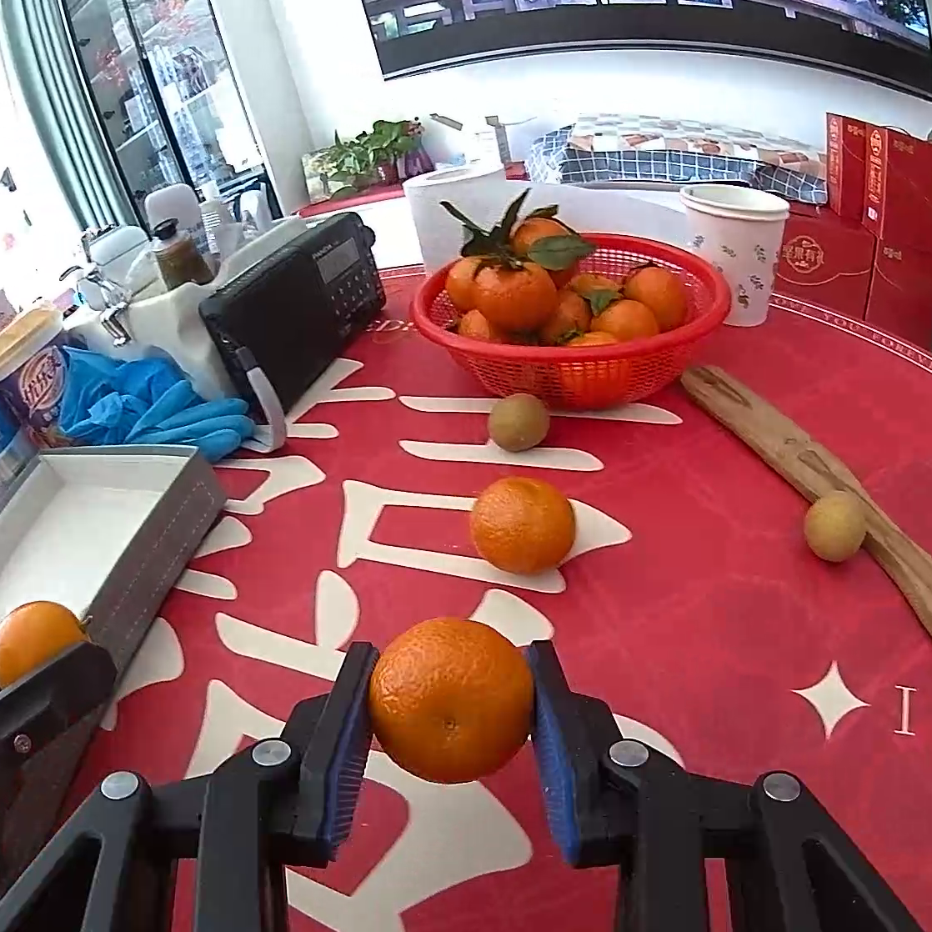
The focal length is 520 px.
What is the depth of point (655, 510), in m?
0.198
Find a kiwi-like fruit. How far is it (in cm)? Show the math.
Position in the image: (518, 421)
Edge pixels: (488, 429), (550, 417)
Span in the image = sqrt((550 - 488)^2 + (429 - 417)^2) = 63 px
Real span ≈ 2.9 cm
Distance from the camera = focal length * real span / span in the image = 520 * 2.9 / 63 = 23.9 cm
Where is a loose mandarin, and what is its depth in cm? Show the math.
Position in the image: (522, 523)
Edge pixels: (469, 526), (577, 526)
Span in the image = 577 - 469 = 108 px
Real span ≈ 3.7 cm
Distance from the camera = focal length * real span / span in the image = 520 * 3.7 / 108 = 17.8 cm
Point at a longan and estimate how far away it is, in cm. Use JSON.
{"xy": [834, 525], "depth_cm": 14.8}
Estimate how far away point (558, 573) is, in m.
0.187
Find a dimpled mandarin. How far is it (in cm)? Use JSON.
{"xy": [451, 698], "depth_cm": 9.5}
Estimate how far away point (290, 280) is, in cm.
28.3
